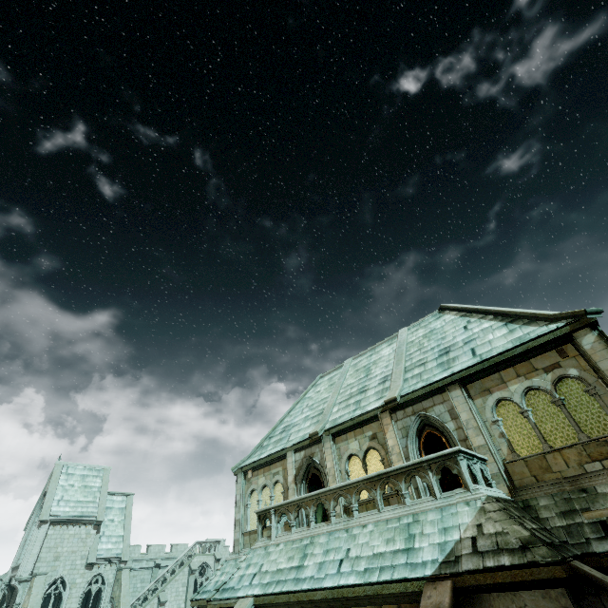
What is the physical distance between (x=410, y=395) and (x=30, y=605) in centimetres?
3453

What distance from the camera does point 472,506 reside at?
25.3 feet

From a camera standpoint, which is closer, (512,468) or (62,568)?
(512,468)

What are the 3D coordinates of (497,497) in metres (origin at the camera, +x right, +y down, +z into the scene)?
(5.15, 5.15, 8.09)

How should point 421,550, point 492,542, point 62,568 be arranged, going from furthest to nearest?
point 62,568
point 421,550
point 492,542

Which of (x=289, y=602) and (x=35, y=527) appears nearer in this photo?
(x=289, y=602)

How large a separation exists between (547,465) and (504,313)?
235 inches

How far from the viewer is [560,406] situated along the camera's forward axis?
9.38 meters

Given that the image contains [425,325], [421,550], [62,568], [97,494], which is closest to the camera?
[421,550]

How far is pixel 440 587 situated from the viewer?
6645mm

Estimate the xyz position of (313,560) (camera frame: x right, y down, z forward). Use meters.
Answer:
(0.31, 8.11, 9.59)

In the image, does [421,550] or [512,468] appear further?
[512,468]

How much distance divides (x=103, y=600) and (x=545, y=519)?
129ft

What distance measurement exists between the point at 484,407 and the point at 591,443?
280cm

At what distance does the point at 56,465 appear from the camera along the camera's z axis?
1278 inches

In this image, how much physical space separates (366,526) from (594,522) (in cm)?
573

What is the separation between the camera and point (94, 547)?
29906mm

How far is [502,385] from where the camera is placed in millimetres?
10719

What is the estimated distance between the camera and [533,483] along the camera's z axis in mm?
9070

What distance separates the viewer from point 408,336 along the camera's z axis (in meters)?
18.1

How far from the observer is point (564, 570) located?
5668mm

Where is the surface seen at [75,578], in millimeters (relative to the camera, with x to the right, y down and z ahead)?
(-21079, 25286, 28047)

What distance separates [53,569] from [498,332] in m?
40.9
